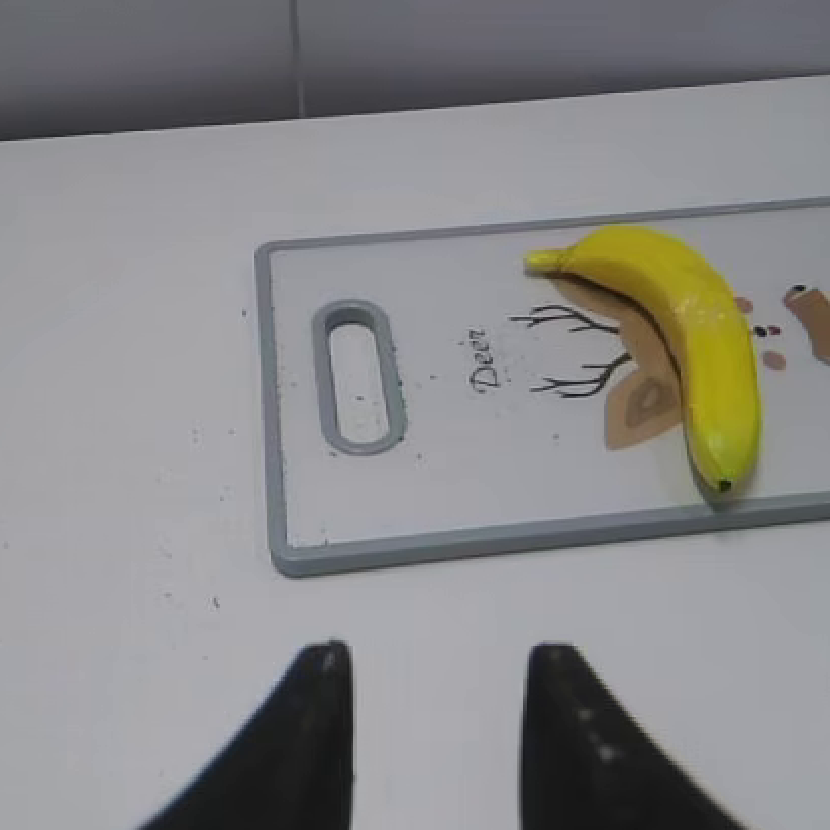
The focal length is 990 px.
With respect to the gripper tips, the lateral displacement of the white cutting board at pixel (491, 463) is 2.8 centimeters right.
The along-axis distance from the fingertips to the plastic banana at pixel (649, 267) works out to 39.0 centimeters.
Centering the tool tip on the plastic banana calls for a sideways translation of 10.8 centimeters right.
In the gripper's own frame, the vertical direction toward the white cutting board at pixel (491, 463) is down.
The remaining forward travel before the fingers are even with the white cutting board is 31.3 centimeters.
